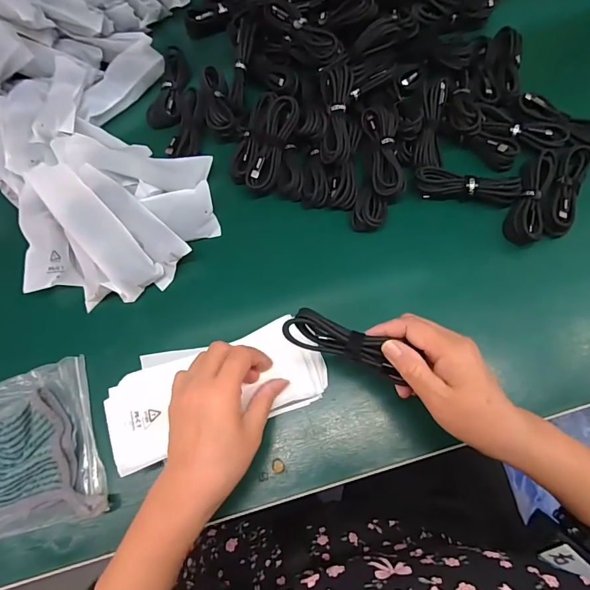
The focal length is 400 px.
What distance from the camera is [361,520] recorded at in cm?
36.6

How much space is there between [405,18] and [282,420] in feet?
1.635

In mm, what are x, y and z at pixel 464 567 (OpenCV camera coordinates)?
(99, 160, 234)

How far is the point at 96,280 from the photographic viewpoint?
15.83 inches

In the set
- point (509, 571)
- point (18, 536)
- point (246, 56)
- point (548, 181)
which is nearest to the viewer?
point (509, 571)

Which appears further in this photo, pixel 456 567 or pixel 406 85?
pixel 406 85

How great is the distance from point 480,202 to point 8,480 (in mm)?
543

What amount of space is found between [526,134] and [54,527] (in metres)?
0.622

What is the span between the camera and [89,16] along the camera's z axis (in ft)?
1.675

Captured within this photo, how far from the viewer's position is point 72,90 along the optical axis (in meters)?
0.462

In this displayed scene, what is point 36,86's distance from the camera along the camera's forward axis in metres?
0.500

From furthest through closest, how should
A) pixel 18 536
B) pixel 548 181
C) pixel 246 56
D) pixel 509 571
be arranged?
pixel 246 56 → pixel 548 181 → pixel 18 536 → pixel 509 571

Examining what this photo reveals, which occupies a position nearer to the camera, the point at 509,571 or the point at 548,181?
the point at 509,571

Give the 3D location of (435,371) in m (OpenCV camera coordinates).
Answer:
(0.106, 0.058, 0.300)

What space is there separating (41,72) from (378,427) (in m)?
0.609

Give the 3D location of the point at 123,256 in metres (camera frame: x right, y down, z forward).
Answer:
(-0.177, -0.039, 0.410)

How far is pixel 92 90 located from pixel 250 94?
0.647 ft

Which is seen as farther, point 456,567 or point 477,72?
point 477,72

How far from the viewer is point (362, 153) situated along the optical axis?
17.95 inches

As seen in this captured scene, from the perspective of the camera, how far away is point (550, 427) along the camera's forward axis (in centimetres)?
30.1

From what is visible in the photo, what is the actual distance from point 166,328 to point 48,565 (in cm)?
23.0

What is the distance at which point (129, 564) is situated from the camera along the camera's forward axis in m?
0.273

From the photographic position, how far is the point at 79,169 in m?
0.430
